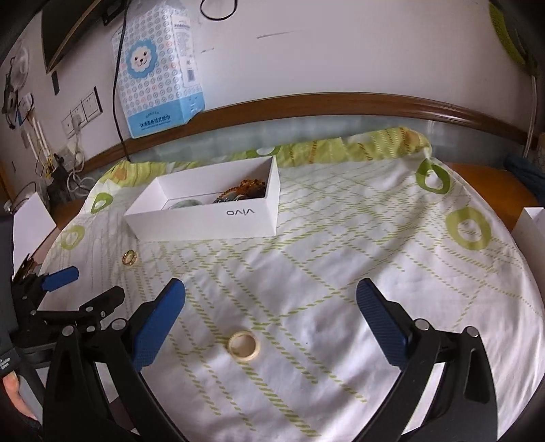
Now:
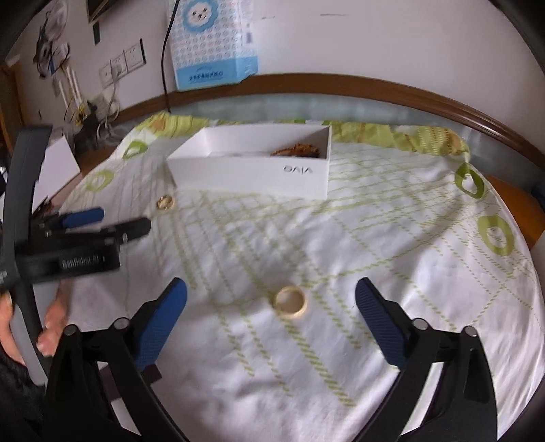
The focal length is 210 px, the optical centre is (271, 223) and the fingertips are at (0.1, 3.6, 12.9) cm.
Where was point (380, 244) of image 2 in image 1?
[333, 273]
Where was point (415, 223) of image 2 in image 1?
[372, 242]
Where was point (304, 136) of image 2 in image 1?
[248, 172]
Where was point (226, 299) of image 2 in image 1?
[187, 348]
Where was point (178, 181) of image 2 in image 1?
[139, 235]
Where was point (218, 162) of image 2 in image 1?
[170, 214]
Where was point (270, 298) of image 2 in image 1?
[225, 344]
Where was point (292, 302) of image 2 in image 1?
[245, 345]
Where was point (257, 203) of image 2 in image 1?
[209, 249]
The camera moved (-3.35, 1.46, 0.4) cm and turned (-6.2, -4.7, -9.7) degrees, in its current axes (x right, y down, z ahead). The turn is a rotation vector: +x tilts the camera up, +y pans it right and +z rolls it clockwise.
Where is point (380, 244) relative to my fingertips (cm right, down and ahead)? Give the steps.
In image 1: (333, 273)
Lens distortion: too large to triangulate
Estimated depth ≈ 15.8 cm
Right of the camera ≈ 9.1 cm
Down from the camera ≈ 1.8 cm
Offset = (right, down, depth) − fingertips = (9.1, 1.8, 15.8) − (0.1, 3.6, 12.9) = (9.0, -1.8, 2.9) cm
Would the fingertips close on that exact spot? no
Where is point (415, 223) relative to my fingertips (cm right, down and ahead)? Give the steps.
In image 1: (372, 242)
Lens distortion: too large to triangulate
Estimated depth ≈ 16.6 cm
Right of the camera ≈ 13.8 cm
Down from the camera ≈ 0.1 cm
Offset = (right, down, depth) − fingertips = (13.8, 0.1, 16.6) − (0.1, 3.6, 12.9) = (13.7, -3.5, 3.7) cm
Would the fingertips close on that exact spot? no
